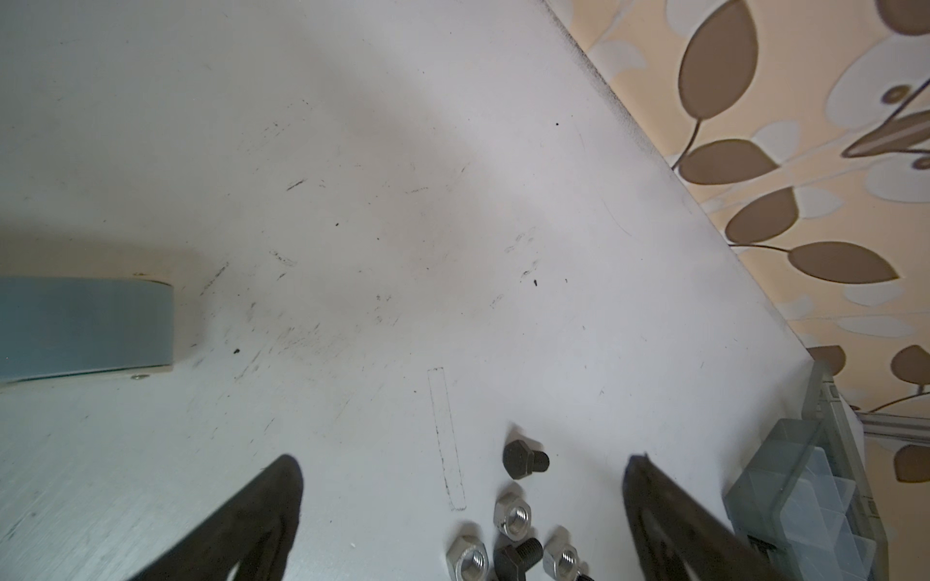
- To push the black bolt @ column 524, row 461 away from the gripper, which side of it should your hand go on, left or right, as seen from the camera?
- left
- Annotating this image, I draw a line starting at the gripper and ending at the black bolt @ column 524, row 461. Does it head right or left?
- right
